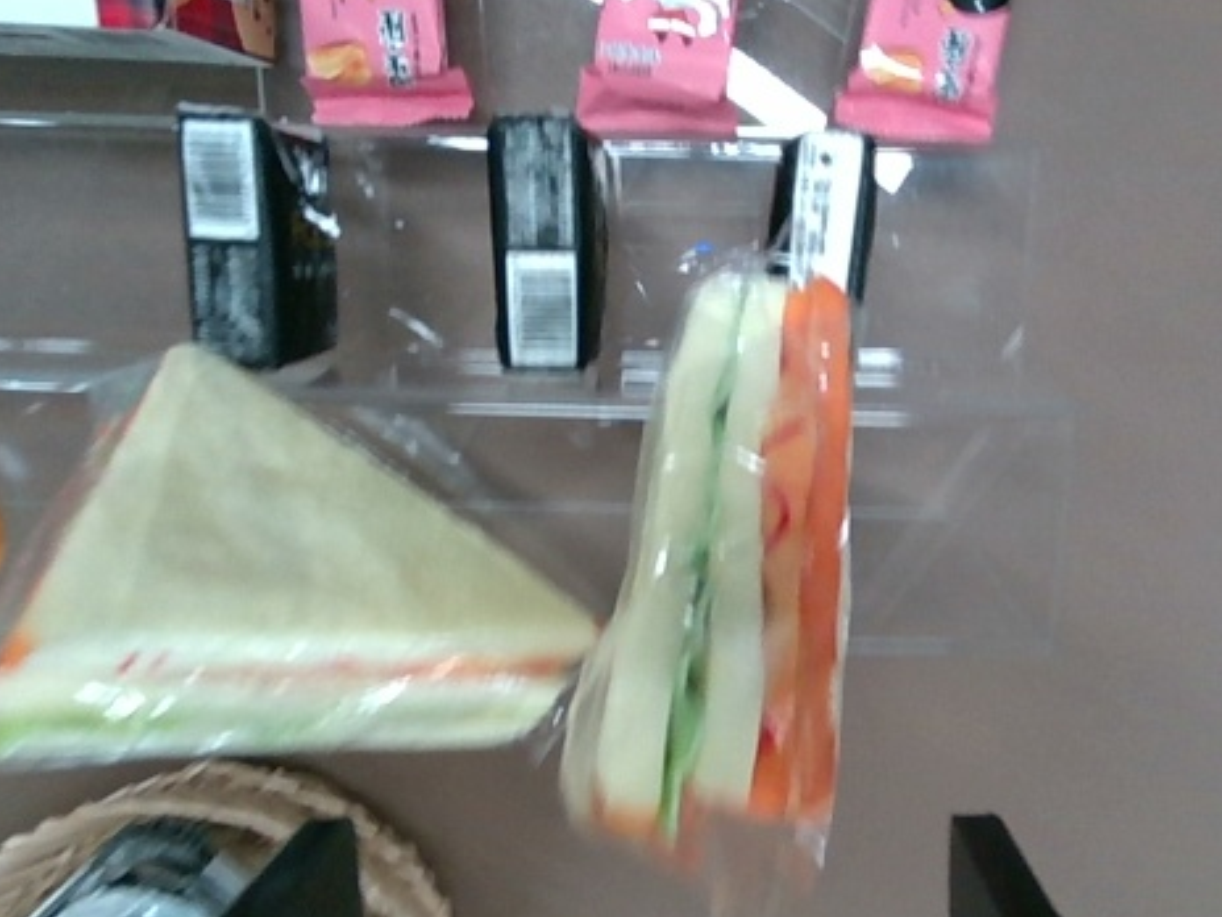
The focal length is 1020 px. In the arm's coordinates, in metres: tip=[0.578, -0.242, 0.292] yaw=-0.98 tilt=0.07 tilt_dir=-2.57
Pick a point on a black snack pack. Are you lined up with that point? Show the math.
Black snack pack: at (256, 180)
Where the gripper would land: (685, 656)
Gap right in the image ≈ -0.122 m
Gap up in the image ≈ 0.112 m
Image right, in the arm's axes = (cos(yaw), sin(yaw)) = (cos(-0.98), sin(-0.98)) = (0.557, -0.830)
Image up, in the arm's axes = (-sin(yaw), cos(yaw)) = (0.830, 0.557)
Move = gap right * image right + gap up * image up = -0.122 * (0.557, -0.830) + 0.112 * (0.830, 0.557) = (0.025, 0.164) m
Target = tip + move = (0.578, -0.242) + (0.025, 0.164) = (0.603, -0.078) m
Distance to move = sqrt(0.025^2 + 0.164^2) = 0.166 m
Lined up (within 0.02 m)? 0.166 >= 0.02, so no
